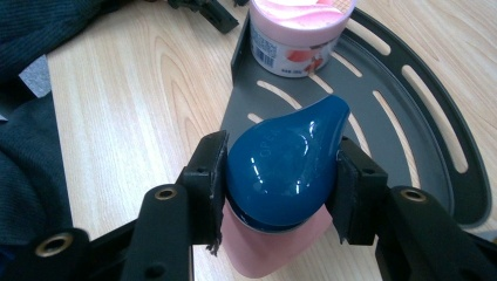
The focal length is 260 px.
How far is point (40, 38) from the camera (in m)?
0.28
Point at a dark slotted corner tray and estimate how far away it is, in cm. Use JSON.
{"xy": [460, 190], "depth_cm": 21.7}
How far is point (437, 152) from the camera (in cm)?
24.1
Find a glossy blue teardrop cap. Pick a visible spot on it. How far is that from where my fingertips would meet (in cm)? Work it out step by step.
Where the fingertips would meet: pixel (268, 154), depth ≈ 11.2 cm
Glossy blue teardrop cap: pixel (281, 156), depth ≈ 8.6 cm
Forward = object depth - fingertip depth = 8.6 - 11.2 = -2.6 cm
Right of the fingertips ≈ 0.3 cm
Down from the fingertips ≈ -0.1 cm
Total distance = √(forward² + right² + down²) = √((-2.6)² + 0.3² + (-0.1)²) = 2.6 cm
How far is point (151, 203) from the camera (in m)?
0.07
